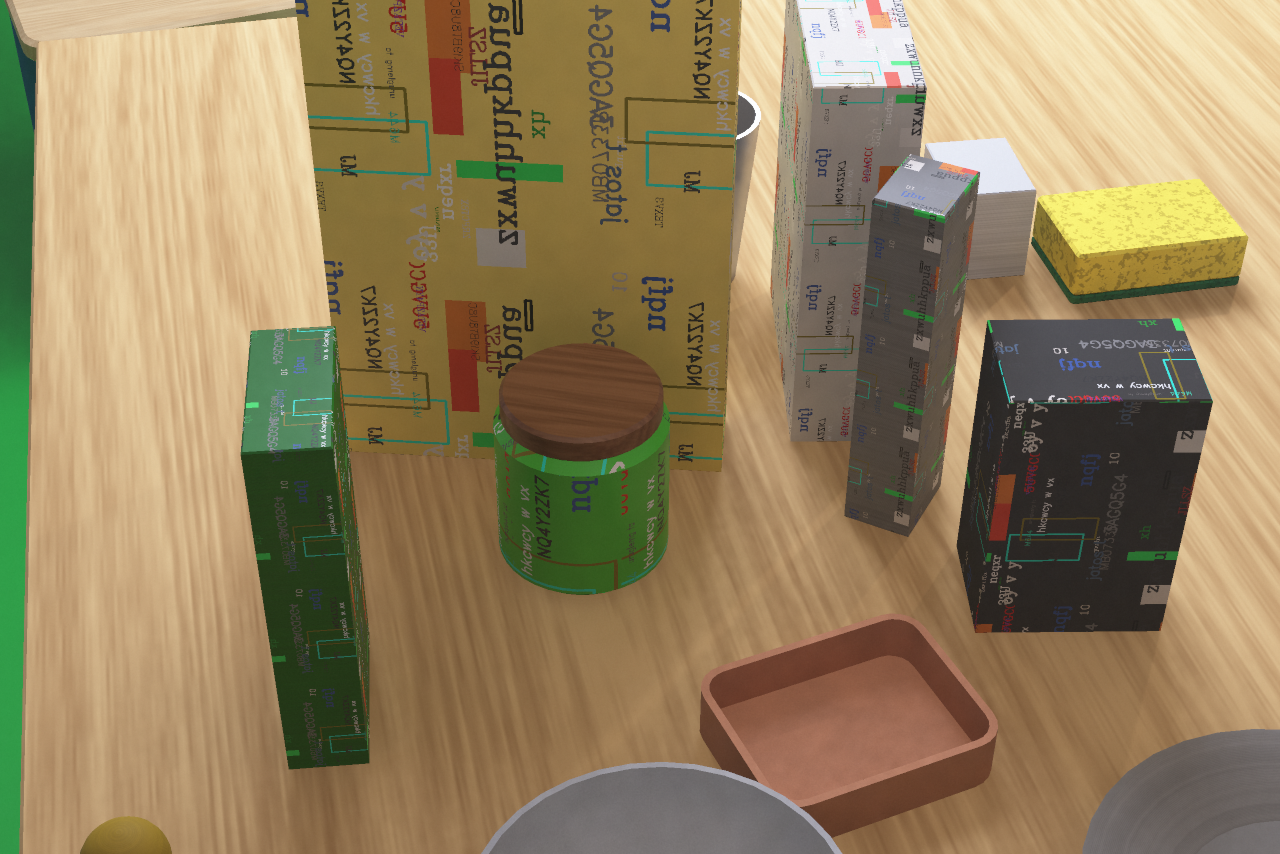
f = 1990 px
- Give the depth of the sponge near 1138,241 relative to the camera. [millimeters]
- 1231 mm, roughly.
- What is the depth value of the box near 1080,473, in millimeters?
- Maybe 945 mm.
- How far is the box near 1080,473 located from the jar near 582,468, in millimeters?
- 239 mm
- Give the 3D distance separating point 790,336 and the sponge near 1138,241. [millimeters]
- Estimated: 256 mm.
- I'm wondering how far point 1102,88 is from point 1082,303. [millimeters]
- Straight line: 286 mm.
- At what distance from the camera does point 1102,88 appear, in millimeters?
- Roughly 1462 mm.
